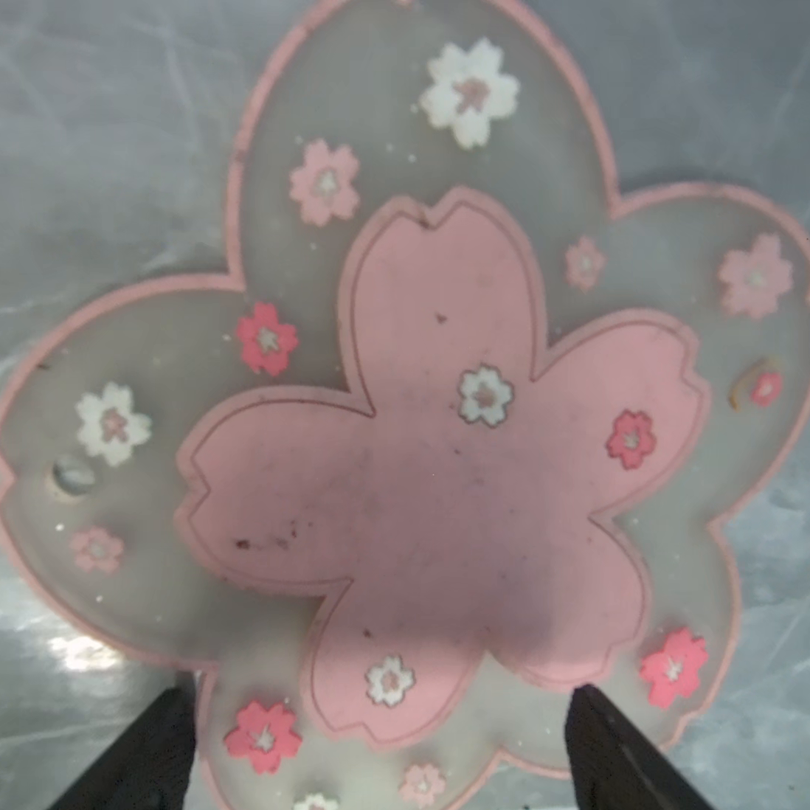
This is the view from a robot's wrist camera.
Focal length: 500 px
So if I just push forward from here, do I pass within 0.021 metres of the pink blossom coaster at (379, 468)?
No

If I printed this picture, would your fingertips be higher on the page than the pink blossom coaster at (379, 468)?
No

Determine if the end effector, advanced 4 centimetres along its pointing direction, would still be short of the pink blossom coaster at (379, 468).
No

